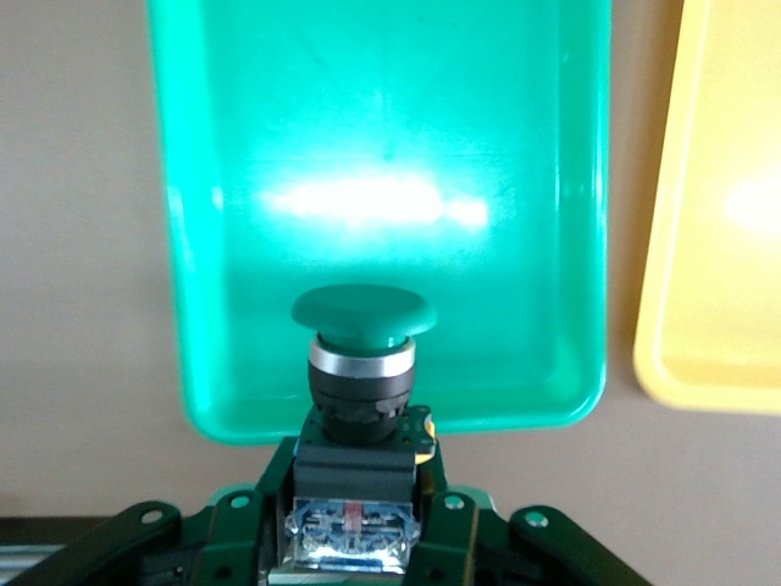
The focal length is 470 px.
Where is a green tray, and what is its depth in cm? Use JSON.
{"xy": [410, 145], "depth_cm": 28.6}
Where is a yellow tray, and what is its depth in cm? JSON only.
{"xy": [709, 326], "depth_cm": 31.0}
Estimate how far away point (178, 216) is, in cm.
26.1
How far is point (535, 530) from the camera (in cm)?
10.4
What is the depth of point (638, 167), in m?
0.30
